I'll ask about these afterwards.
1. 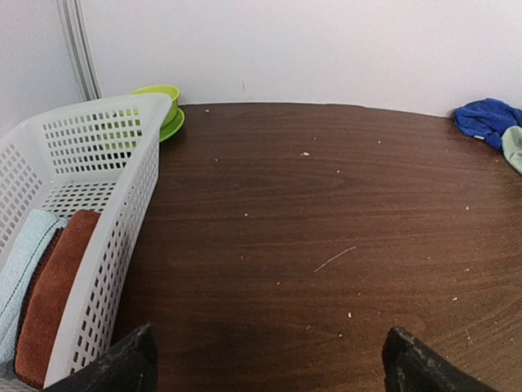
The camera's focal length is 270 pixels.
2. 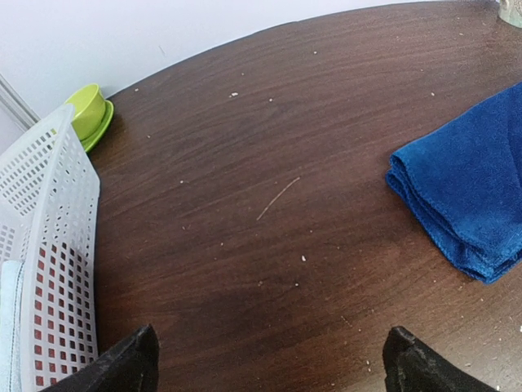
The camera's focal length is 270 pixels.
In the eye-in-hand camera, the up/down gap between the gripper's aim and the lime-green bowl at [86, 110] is 0.077 m up.
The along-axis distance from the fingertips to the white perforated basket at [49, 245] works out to 0.075 m.
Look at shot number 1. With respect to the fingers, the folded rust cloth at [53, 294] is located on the left.
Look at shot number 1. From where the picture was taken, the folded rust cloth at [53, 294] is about 0.155 m away.
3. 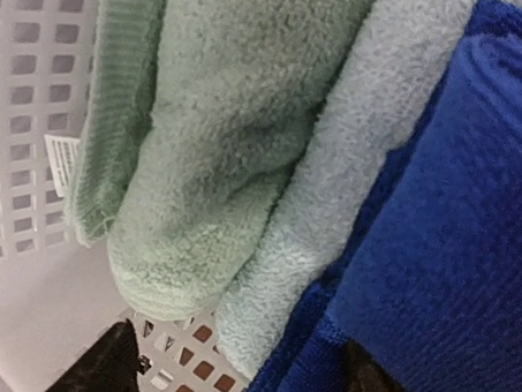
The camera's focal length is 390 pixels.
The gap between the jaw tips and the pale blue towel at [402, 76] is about 0.077 m.
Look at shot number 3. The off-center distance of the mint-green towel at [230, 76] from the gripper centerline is 0.004 m left.
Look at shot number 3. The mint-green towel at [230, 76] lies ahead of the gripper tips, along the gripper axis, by 0.027 m.
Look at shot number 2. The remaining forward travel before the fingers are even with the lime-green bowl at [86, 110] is 0.295 m.
